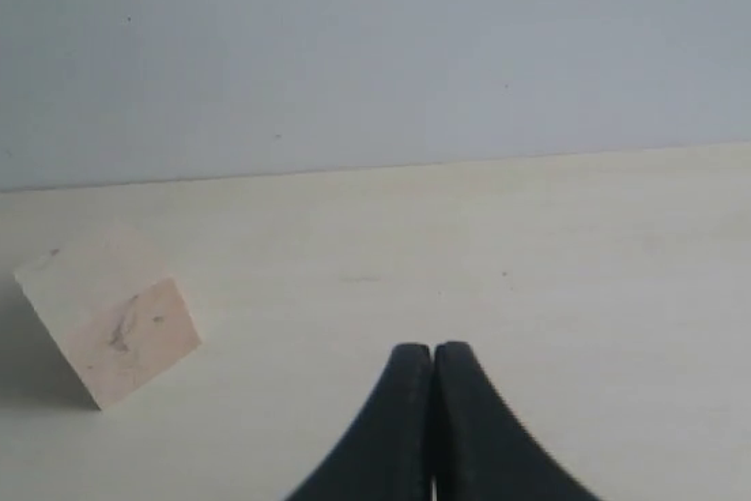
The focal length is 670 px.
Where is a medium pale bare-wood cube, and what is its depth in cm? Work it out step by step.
Position in the image: (104, 294)
Opposite edges: (71, 242), (155, 374)
Apparent span = √((155 − 71)² + (374 − 242)²) = 156 px
Actual span ≈ 11.1 cm
Depth = focal length × actual span ÷ apparent span = 670 × 11.1 ÷ 156 = 47.7 cm
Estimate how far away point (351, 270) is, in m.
0.56
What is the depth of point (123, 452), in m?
0.45
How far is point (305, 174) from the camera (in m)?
0.65
